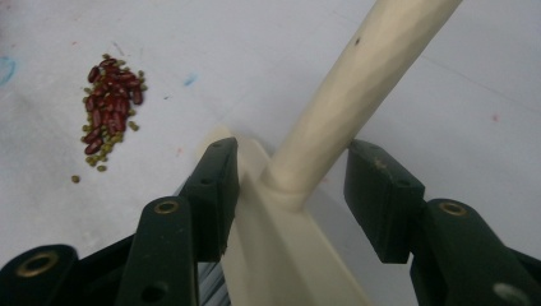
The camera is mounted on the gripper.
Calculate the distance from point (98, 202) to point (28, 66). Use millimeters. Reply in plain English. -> Estimated: 174 mm.
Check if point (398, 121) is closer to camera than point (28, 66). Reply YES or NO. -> YES
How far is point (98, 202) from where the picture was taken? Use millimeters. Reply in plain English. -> About 189 mm.
